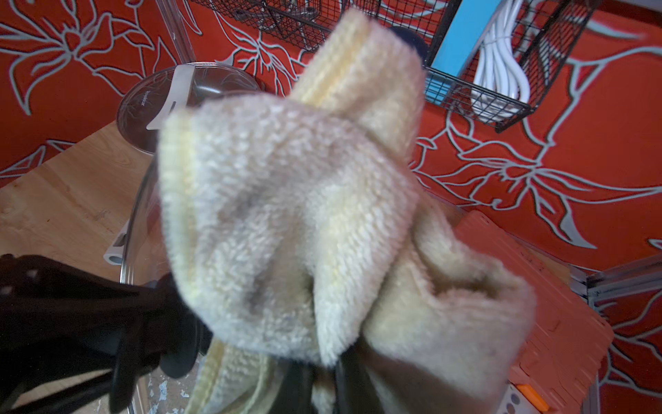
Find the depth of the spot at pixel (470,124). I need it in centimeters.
43.2
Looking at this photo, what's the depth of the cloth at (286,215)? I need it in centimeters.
6.1
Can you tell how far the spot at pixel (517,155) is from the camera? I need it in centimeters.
42.2
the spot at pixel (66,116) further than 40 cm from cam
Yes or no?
Yes.
